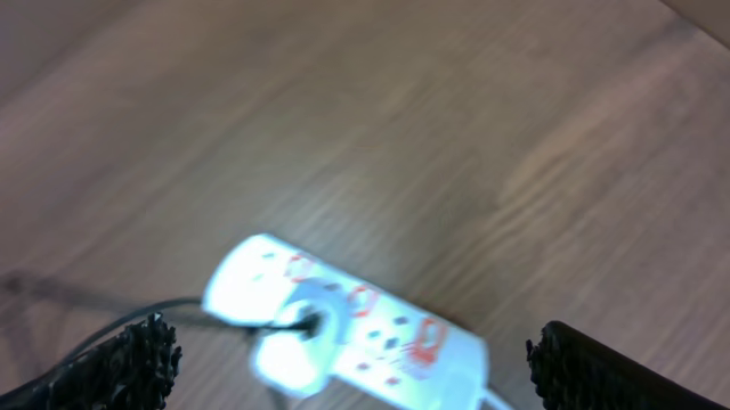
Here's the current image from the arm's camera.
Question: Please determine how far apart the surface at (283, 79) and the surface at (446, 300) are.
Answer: 239mm

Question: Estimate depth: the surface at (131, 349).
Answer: 76mm

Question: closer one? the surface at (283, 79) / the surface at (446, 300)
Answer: the surface at (446, 300)

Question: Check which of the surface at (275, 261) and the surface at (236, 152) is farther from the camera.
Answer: the surface at (236, 152)

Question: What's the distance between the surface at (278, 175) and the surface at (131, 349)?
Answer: 248mm

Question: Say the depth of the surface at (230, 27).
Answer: 349mm

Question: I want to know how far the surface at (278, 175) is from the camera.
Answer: 317mm

